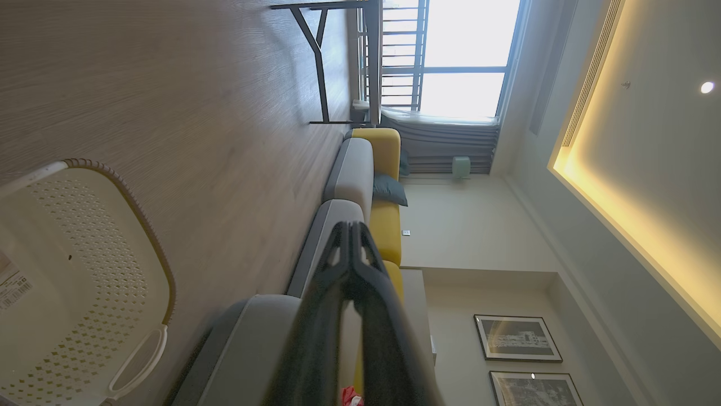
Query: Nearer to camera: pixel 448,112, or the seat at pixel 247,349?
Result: The seat at pixel 247,349.
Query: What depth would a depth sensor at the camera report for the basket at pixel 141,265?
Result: 0.43 m.
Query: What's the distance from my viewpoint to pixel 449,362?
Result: 2.15 m.
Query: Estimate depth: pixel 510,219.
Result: 3.16 m.
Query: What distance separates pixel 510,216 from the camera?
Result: 3.20 m.
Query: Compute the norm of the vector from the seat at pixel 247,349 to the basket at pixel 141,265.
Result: 0.35 m.
